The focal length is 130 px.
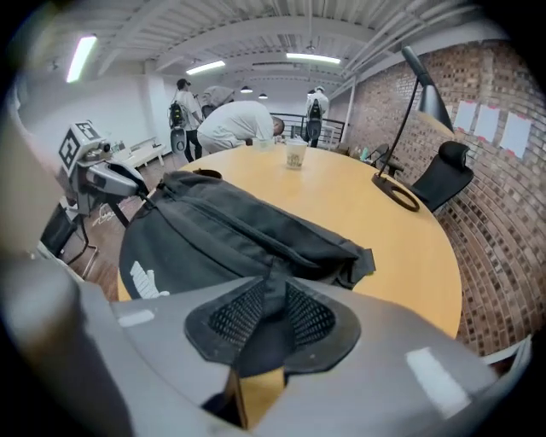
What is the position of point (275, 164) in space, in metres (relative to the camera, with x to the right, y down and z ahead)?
(0.004, -0.188, 0.452)

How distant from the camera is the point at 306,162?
48.7 cm

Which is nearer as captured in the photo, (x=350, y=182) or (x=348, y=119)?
(x=350, y=182)

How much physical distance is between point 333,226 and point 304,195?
0.365ft

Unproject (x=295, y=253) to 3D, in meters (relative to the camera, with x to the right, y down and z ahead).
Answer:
(0.022, 0.040, 0.133)

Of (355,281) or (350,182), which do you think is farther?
(350,182)

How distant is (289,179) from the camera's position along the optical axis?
1.192ft

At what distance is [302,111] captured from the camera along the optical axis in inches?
164.96

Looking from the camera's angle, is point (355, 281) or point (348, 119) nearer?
point (355, 281)

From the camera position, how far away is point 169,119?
144.1 cm

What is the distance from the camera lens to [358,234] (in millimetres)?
217

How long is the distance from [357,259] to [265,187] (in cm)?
25.6

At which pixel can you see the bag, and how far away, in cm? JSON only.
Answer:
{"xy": [229, 226], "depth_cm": 14.4}

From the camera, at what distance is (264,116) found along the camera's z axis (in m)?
0.994

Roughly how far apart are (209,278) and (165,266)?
56mm

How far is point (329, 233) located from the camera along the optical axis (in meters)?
0.153

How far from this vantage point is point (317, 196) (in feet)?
0.995

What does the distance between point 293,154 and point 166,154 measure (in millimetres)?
4635
